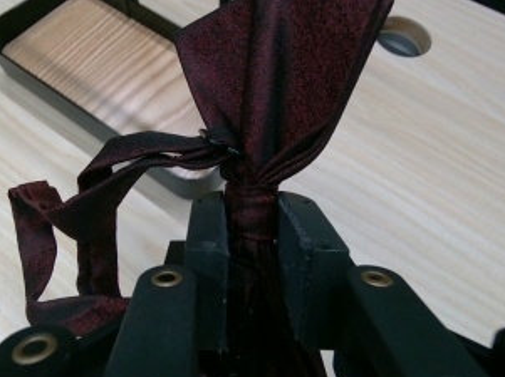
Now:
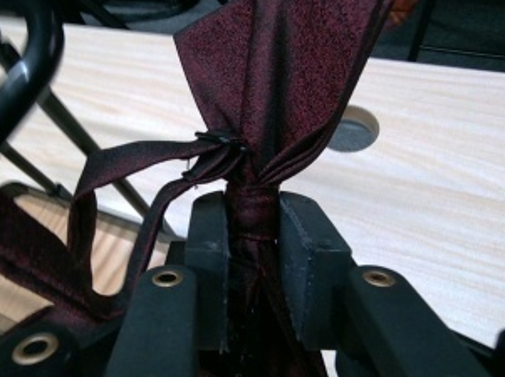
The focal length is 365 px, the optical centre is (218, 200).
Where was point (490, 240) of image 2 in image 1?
[496, 154]
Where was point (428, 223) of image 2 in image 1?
[450, 128]
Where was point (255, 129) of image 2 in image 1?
moved
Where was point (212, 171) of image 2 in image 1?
moved
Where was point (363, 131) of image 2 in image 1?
[415, 45]
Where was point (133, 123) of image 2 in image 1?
out of view
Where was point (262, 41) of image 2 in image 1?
moved
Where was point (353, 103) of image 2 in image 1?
[414, 19]
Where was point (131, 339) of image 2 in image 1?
on the gripper
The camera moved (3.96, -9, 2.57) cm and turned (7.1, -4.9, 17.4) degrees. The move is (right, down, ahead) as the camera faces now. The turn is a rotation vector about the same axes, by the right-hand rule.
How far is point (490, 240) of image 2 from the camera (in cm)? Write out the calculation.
Match in image 1: (496, 154)
Lens distortion: small
Without the rotation = (496, 154) rotated by (-7.1, 4.9, -17.4) degrees = (520, 108)
Parallax in y = 108 - 240 = -132 px
Pixels from centre = 108 - 200 = -92 px
Depth = (focal length × move down - pixels from centre × move ahead) / parallax = (365 × (-9) - (-92) × 2.57) / (-132) = (-3285 - (-236.44)) / (-132) = -3048.56 / (-132) = 23.1 cm
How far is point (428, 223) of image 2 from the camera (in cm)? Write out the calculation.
Match in image 1: (450, 128)
Lens distortion: small
Without the rotation = (450, 128) rotated by (-7.1, 4.9, -17.4) degrees = (461, 99)
Parallax in y = 99 - 223 = -124 px
Pixels from centre = 99 - 200 = -101 px
Depth = (focal length × move down - pixels from centre × move ahead) / parallax = (365 × (-9) - (-101) × 2.57) / (-124) = (-3285 - (-259.57)) / (-124) = -3025.43 / (-124) = 24.4 cm
